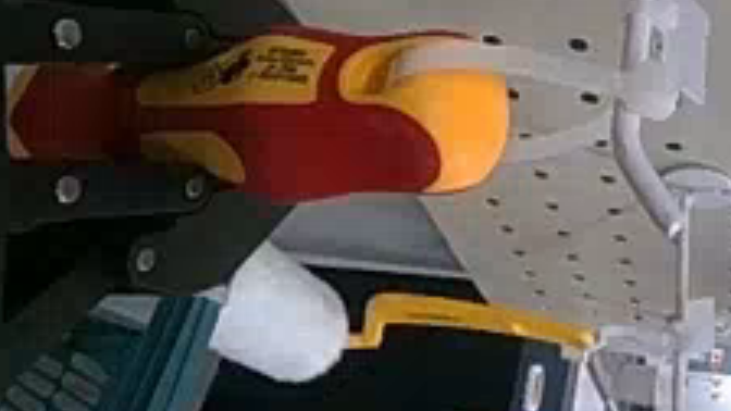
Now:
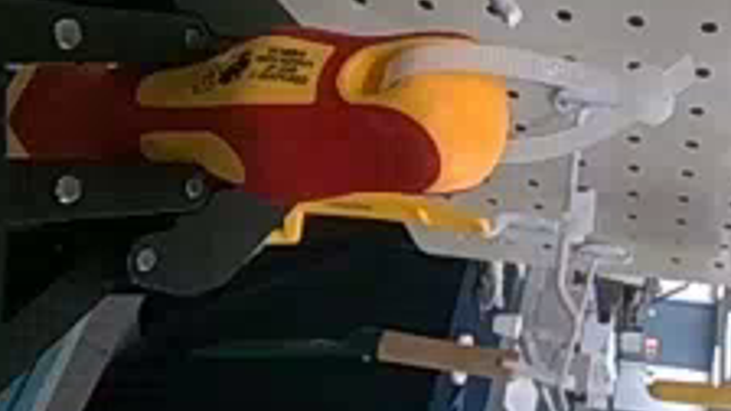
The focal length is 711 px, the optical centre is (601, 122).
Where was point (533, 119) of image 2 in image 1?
[626, 203]
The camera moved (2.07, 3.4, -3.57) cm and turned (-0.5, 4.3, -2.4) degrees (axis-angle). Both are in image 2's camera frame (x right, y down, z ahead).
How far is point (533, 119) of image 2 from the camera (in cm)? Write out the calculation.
In image 1: (626, 203)
Lens distortion: small
Without the rotation = (626, 203) rotated by (0.5, -4.3, 2.4) degrees = (569, 197)
Disparity in y = 197 - 119 = 78 px
Pixels from centre = 197 - 122 = 75 px
Depth = (focal length * move down - pixels from centre * move ahead) / disparity = (711 * 3.4 - 75 * (-3.57)) / 78 = (2417.4 - (-267.75)) / 78 = 2685.15 / 78 = 34.4 cm
